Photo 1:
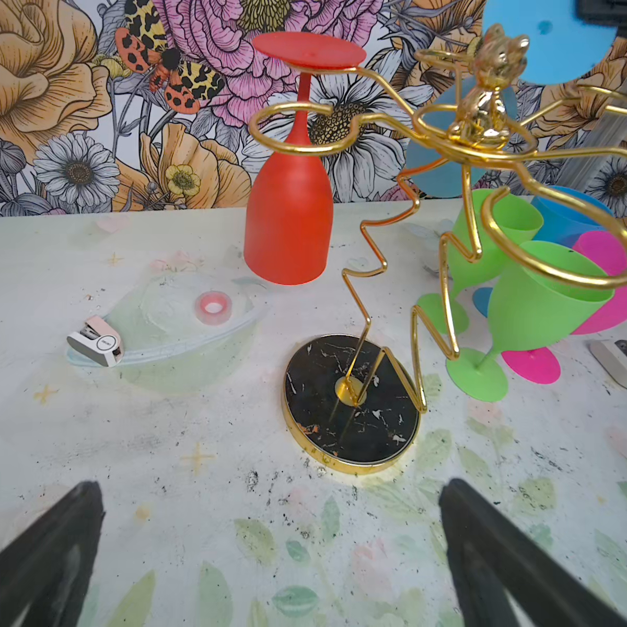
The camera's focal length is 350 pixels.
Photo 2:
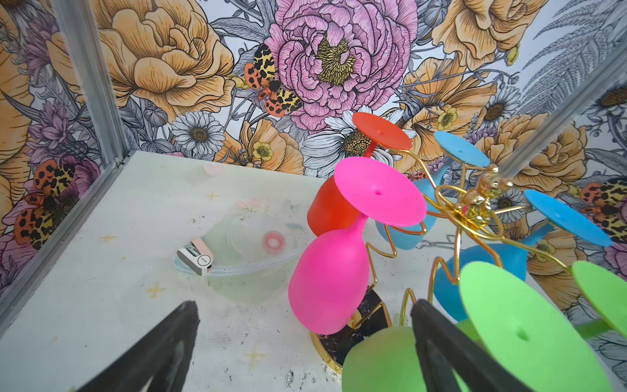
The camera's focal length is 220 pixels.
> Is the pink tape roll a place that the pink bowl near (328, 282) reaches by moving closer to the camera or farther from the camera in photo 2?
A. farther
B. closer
A.
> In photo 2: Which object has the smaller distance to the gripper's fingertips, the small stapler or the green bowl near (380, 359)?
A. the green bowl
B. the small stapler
A.
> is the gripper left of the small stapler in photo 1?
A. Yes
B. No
B.
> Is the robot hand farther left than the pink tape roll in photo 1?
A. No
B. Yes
A.
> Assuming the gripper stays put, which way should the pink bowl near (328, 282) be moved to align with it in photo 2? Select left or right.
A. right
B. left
B.
